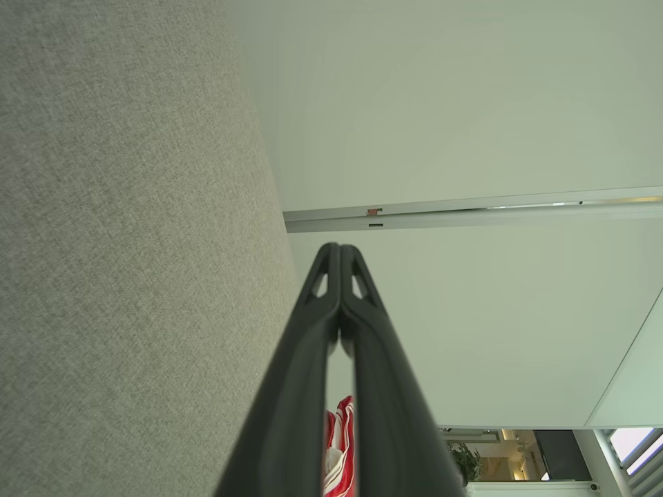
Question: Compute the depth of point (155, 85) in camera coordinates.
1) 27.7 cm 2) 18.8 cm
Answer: 2)

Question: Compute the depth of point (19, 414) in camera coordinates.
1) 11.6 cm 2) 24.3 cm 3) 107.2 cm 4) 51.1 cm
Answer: 1)

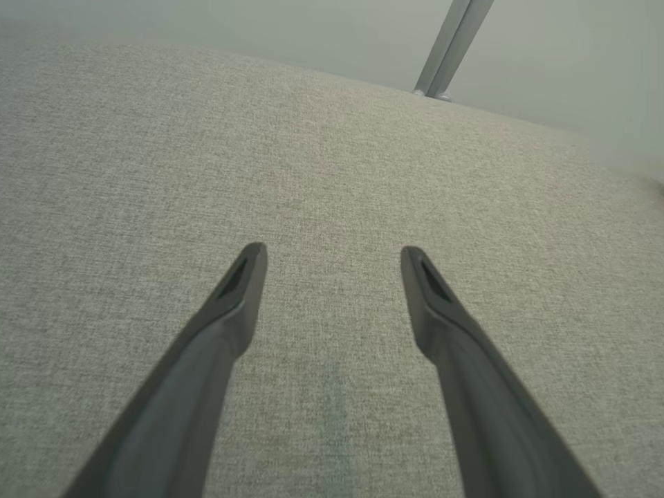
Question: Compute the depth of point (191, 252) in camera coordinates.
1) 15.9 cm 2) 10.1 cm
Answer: 1)

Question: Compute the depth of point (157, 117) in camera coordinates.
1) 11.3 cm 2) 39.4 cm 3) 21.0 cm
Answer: 3)

